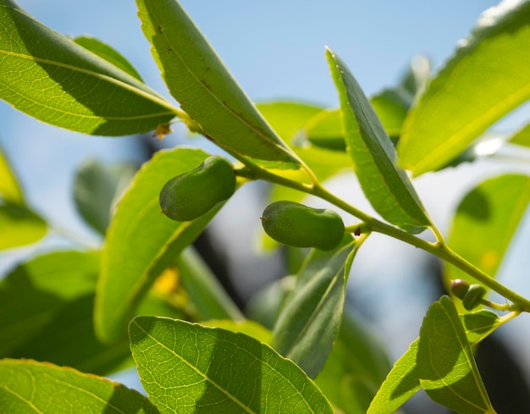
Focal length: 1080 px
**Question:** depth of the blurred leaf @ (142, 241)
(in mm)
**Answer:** Around 283 mm.

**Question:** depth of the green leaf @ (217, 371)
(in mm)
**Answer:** Around 217 mm.

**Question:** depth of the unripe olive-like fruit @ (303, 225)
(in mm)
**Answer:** Around 220 mm.

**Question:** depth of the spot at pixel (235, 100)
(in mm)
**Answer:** Around 229 mm.

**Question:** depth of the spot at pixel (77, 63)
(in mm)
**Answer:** Around 230 mm.

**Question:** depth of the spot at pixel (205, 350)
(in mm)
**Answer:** Around 216 mm.

